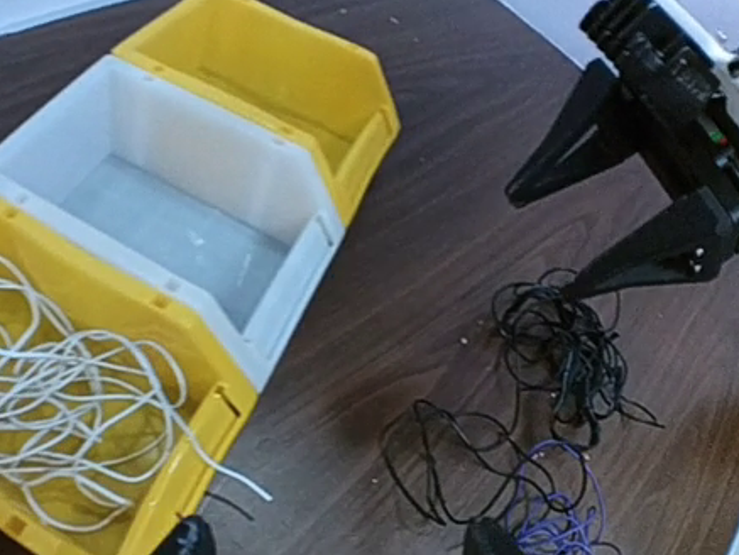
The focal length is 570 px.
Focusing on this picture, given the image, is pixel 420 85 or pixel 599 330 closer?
pixel 599 330

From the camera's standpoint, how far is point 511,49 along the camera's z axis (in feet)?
2.053

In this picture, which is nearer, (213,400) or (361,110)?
(213,400)

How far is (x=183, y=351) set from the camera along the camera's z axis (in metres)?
0.248

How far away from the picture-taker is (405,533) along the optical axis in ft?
0.964

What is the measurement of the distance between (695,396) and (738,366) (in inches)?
3.45

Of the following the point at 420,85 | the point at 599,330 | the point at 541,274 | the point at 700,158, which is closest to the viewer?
the point at 700,158

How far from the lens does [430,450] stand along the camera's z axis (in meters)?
0.326

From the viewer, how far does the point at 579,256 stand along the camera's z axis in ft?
1.519

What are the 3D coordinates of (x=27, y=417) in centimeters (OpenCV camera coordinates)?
(-16.0, 6.8, 23.1)

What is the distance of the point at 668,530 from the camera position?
34.7cm

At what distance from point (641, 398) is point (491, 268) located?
158mm

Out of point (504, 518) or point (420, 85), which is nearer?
point (504, 518)

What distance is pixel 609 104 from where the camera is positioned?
0.780 feet

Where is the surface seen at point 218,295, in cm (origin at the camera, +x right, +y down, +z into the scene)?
(-8.9, 1.1, 33.1)

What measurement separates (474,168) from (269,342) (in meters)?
0.268

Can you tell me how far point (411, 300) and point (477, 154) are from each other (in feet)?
0.580

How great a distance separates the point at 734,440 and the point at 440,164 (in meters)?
0.354

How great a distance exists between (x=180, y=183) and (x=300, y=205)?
0.285 feet

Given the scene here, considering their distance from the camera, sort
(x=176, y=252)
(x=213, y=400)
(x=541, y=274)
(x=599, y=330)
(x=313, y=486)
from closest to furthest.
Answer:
(x=213, y=400) < (x=313, y=486) < (x=176, y=252) < (x=599, y=330) < (x=541, y=274)

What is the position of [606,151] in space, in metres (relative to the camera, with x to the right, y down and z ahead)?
(0.119, -0.062, 0.264)

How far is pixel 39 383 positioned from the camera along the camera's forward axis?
0.237m

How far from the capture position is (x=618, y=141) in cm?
25.9
